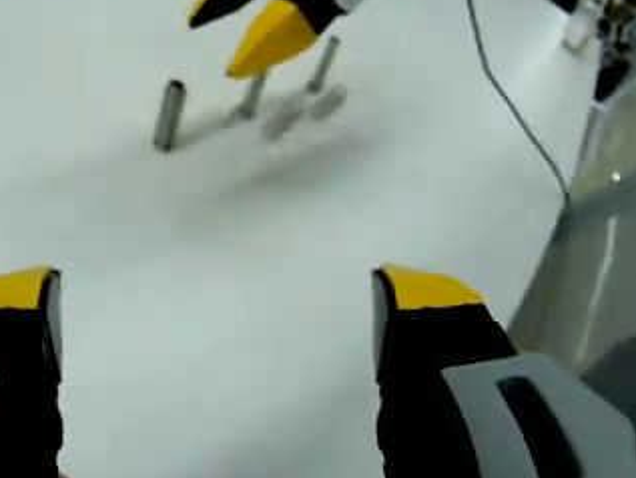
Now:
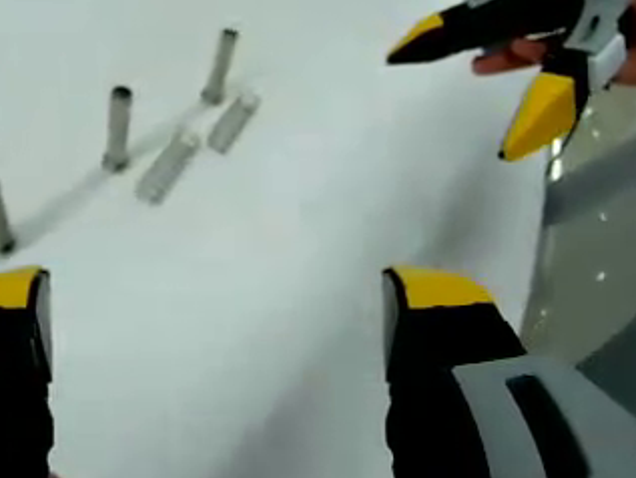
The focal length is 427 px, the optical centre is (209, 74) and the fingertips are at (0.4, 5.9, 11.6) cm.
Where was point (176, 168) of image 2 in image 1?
[285, 125]
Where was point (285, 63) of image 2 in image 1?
[379, 70]
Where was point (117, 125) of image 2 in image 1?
[253, 87]
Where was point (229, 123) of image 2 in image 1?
[324, 105]
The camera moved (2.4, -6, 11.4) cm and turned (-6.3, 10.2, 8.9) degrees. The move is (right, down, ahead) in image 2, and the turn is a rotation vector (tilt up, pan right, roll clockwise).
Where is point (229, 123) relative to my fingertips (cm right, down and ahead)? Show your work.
In image 1: (324, 105)
Lens distortion: small
With the camera's turn undone = (324, 105) rotated by (6.3, -10.2, -8.9) degrees = (245, 46)
Parallax in y = 46 − 123 = -77 px
Pixels from centre = 46 − 74 = -28 px
Depth = (focal length × move down − pixels from centre × move ahead) / parallax = (427 × (-6) − (-28) × 11.4) / (-77) = (-2562 − (-319.2)) / (-77) = -2242.8 / (-77) = 29.1 cm
Right of the camera = (x − centre x) × depth / focal length = (229 − 209) × 29.1 / 427 = 1.4 cm
Down from the camera = (y − centre y) × depth / focal length = (123 − 74) × 29.1 / 427 = 3.3 cm
Offset = (right, down, depth) − fingertips = (1.4, 3.3, 29.1) − (0.4, 5.9, 11.6) = (1.0, -2.6, 17.5) cm
Between the fingers? no
